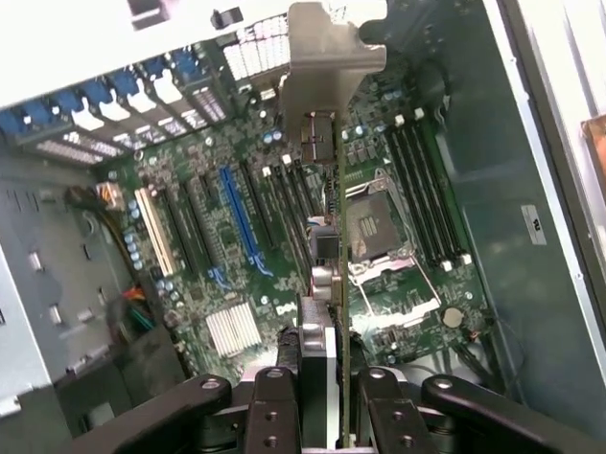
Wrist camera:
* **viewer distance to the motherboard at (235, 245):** 37.1 cm
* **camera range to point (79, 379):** 23.6 cm
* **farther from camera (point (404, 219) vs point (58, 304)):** point (404, 219)
